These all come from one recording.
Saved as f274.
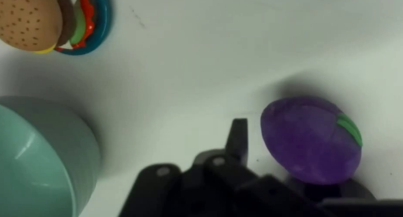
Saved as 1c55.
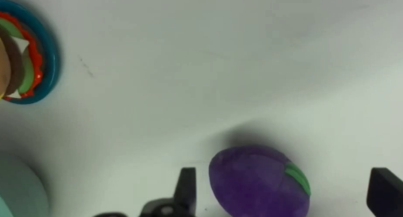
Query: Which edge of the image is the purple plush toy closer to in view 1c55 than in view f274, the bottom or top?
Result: Bottom.
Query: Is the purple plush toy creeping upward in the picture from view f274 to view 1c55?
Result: No.
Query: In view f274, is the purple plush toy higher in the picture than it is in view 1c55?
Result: Yes.
